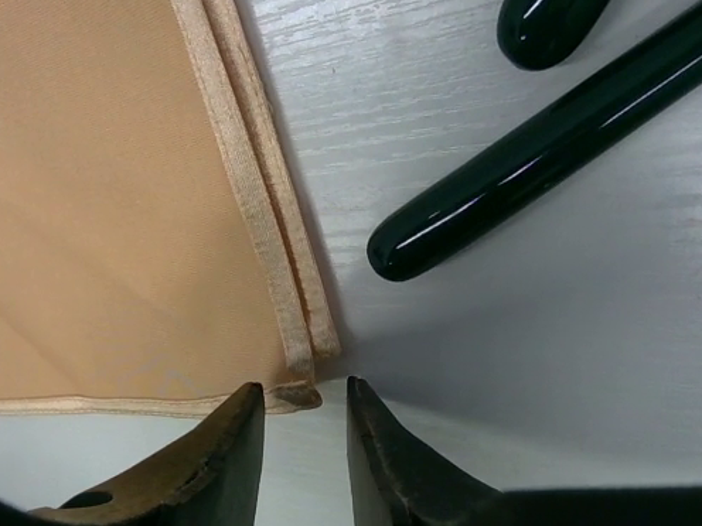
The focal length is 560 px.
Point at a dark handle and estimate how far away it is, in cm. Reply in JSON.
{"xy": [684, 54], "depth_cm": 8.3}
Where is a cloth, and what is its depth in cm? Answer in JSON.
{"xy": [89, 242], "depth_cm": 16.6}
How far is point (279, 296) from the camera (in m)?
0.14
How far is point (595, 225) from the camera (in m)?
0.11
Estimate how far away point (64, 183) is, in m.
0.16
